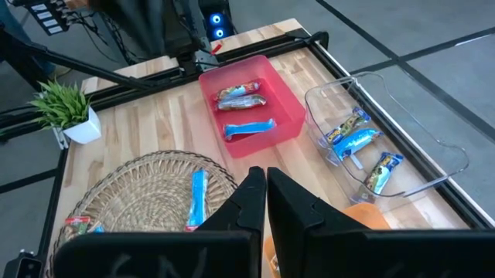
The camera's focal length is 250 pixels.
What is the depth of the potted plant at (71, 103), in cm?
58.1
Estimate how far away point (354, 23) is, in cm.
238.8
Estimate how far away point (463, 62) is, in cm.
186.0
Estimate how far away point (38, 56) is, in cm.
57.2
